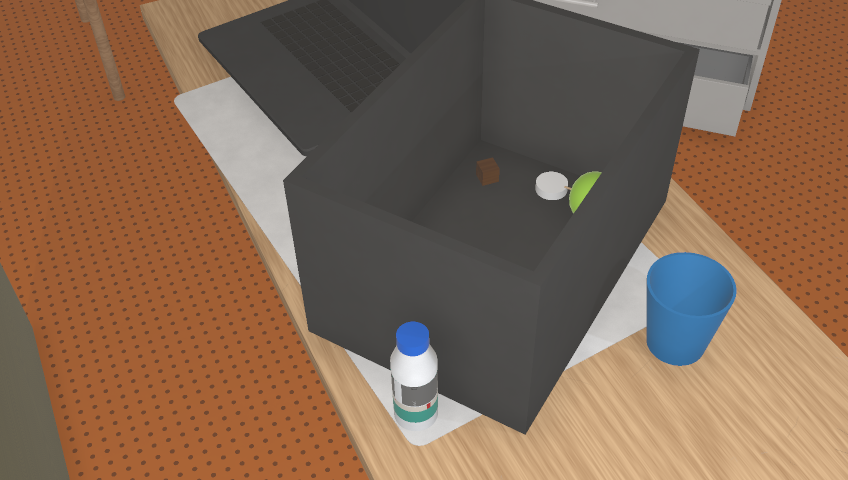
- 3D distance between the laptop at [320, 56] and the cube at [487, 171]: 345 millimetres
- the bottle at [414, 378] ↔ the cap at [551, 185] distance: 380 millimetres
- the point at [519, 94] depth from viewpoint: 1162 millimetres
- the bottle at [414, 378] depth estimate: 883 millimetres
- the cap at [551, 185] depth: 1166 millimetres
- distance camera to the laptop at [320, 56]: 1365 millimetres
